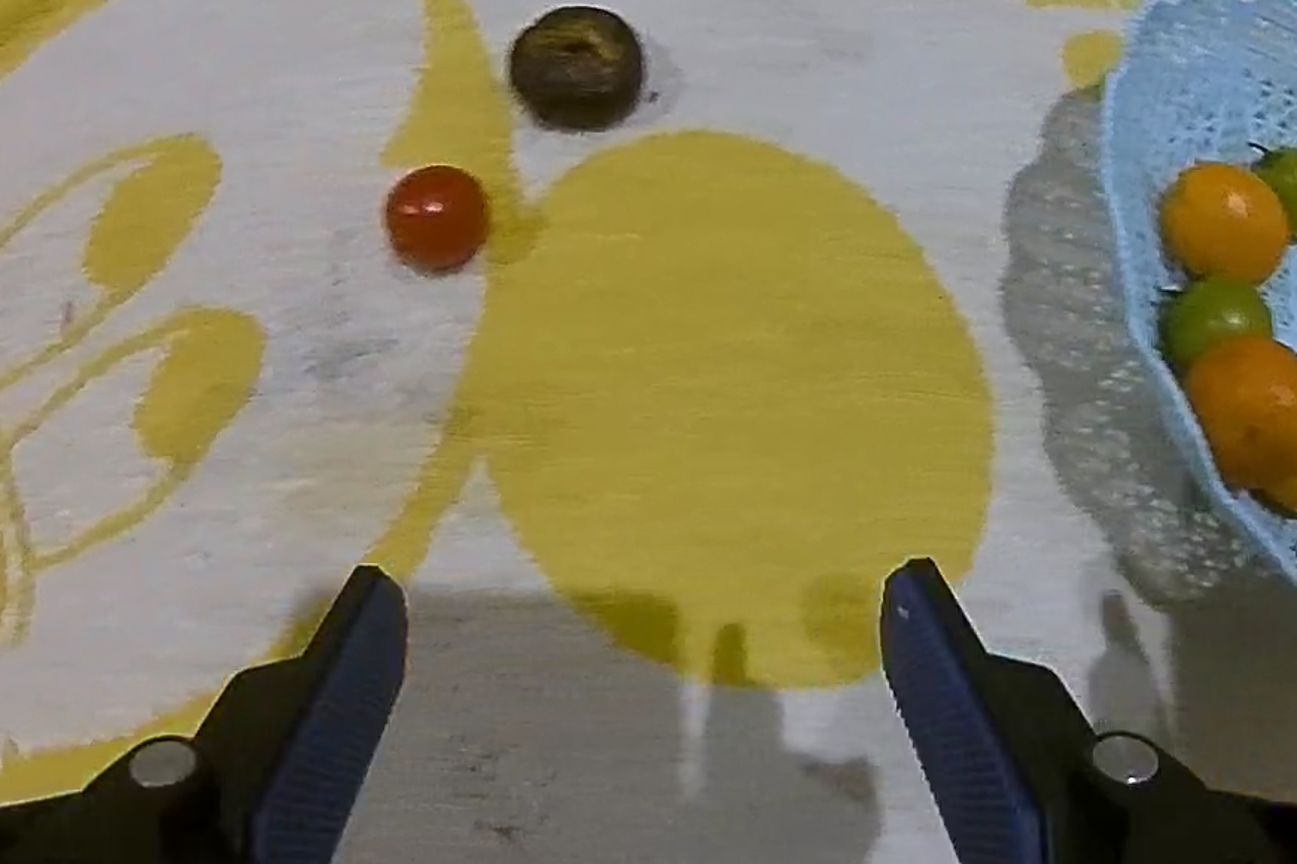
> Splitting the image down the middle, would the left piece hold less or more of the small red tomato located at 438,218 than the right piece?
more
> If the small red tomato located at 438,218 is the target, which direction of camera turn would correct the aim, left or right?
left
